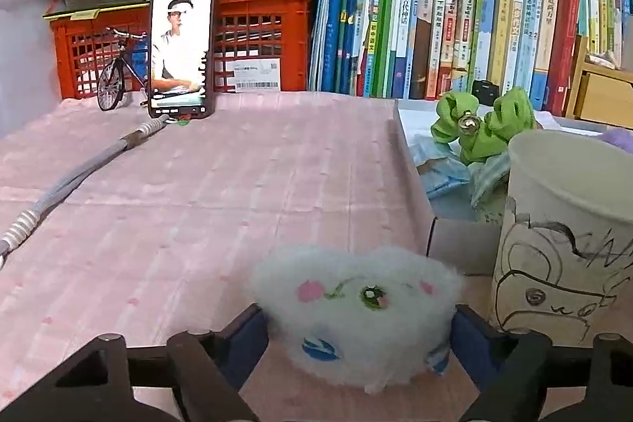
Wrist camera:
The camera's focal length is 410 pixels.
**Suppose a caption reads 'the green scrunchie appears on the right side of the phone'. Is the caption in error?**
No

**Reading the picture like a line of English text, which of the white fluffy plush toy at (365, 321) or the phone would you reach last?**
The white fluffy plush toy

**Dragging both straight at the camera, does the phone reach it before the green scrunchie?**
No

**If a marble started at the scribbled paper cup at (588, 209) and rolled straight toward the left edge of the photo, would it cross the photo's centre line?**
Yes

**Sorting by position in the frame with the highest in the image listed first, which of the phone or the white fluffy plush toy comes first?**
The phone

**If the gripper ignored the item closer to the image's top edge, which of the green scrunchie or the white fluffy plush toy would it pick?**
The white fluffy plush toy

